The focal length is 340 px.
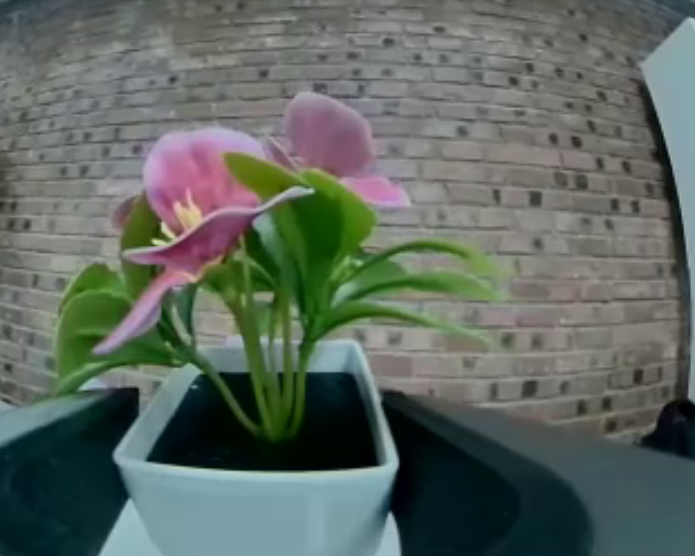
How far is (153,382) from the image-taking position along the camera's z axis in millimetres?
746

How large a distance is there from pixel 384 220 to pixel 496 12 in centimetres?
84.0

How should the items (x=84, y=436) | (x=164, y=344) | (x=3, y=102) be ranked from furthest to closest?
1. (x=3, y=102)
2. (x=164, y=344)
3. (x=84, y=436)

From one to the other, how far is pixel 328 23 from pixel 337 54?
0.131 meters

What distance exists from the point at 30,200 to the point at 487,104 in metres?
1.420

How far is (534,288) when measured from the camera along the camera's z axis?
0.855m

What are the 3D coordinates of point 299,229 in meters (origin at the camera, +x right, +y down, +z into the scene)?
(-0.011, -0.011, 0.077)

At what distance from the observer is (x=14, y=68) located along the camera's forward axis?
0.748 m

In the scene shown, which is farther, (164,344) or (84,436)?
(164,344)

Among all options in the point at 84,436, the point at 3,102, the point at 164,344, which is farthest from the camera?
the point at 3,102

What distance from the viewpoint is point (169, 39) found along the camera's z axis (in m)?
0.816

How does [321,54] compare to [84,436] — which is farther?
[321,54]

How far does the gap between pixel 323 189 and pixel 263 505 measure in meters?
0.068

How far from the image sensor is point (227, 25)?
0.837 metres

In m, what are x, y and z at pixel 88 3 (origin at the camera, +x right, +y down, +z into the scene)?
(-0.963, -1.081, 0.798)

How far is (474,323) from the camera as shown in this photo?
83.3cm

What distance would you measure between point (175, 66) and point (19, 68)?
0.762m

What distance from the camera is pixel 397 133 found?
0.852 metres

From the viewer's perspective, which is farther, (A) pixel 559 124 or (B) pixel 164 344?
(A) pixel 559 124

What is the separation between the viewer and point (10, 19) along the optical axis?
75.5cm

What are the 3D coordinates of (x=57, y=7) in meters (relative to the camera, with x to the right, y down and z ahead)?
(-1.147, -1.120, 0.782)

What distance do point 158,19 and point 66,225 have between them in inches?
30.69

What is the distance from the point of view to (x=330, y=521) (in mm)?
66
